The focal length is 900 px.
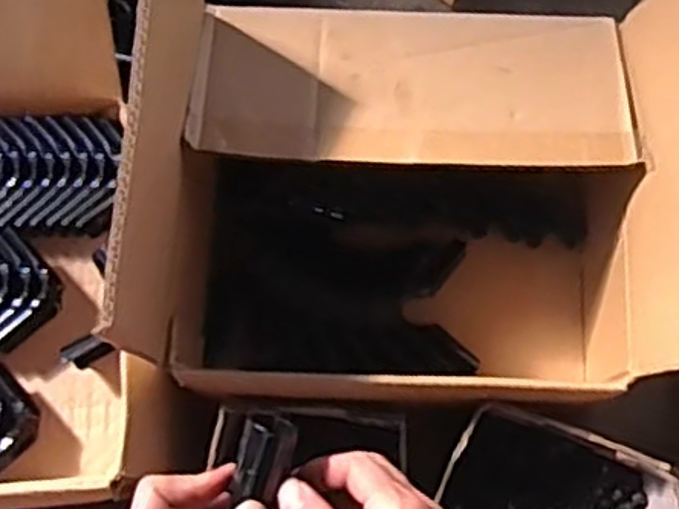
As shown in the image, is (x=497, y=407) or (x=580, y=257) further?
(x=580, y=257)

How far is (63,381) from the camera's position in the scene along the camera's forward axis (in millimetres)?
667

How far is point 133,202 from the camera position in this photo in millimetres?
509

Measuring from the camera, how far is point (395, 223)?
71.8 centimetres

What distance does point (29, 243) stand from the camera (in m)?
0.674

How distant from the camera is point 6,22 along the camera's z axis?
2.085ft

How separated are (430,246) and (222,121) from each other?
0.204 m

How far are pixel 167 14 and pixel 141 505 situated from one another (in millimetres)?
293

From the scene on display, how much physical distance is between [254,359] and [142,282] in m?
0.184

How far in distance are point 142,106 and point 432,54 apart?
0.234 metres

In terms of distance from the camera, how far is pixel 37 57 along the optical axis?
0.650 metres

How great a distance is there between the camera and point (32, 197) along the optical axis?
67.7 cm

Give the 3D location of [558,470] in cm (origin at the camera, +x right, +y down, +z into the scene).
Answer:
(16.8, 16.5, 68.9)

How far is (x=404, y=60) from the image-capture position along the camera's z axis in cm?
64.8

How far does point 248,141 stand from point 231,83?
0.054m

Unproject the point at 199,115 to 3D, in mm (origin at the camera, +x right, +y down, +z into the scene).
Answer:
(-96, -95, 619)

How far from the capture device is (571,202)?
72.5cm

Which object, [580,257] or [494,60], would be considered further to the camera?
[580,257]

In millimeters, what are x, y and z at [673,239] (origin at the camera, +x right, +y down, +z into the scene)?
(212, -10, 565)

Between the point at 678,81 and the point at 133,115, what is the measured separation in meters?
0.345
